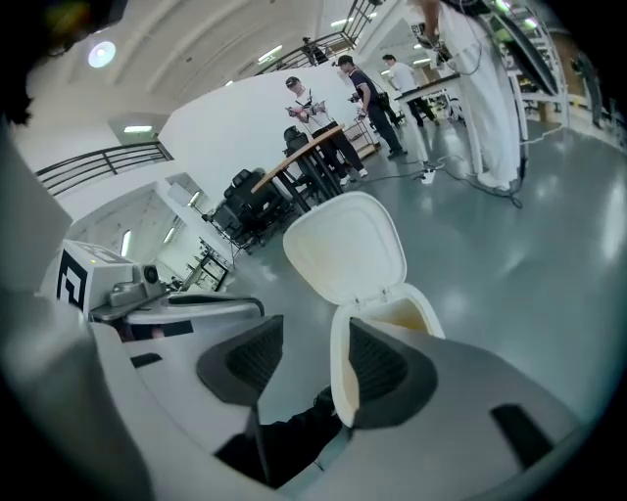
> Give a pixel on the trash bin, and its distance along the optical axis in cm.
(x=416, y=311), 24 centimeters
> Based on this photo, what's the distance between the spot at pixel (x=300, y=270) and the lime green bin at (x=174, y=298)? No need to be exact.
Not in the image
